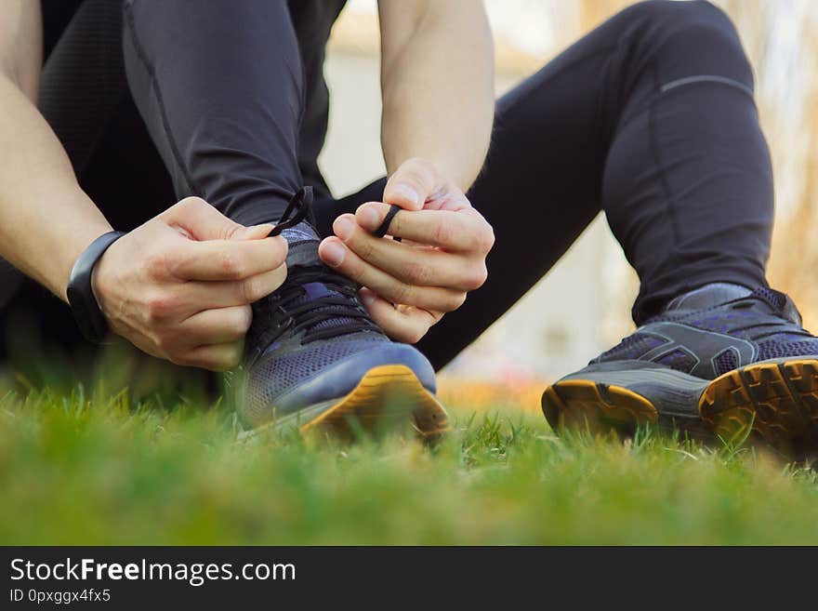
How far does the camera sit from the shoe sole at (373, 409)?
Approximately 81.2cm.
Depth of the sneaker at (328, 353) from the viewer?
Approximately 84.0cm.
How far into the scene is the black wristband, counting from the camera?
Approximately 86.8cm.
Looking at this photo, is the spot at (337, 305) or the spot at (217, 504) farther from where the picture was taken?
The spot at (337, 305).
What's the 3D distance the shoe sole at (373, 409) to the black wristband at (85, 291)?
Approximately 19.2cm.
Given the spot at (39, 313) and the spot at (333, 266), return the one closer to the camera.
The spot at (333, 266).
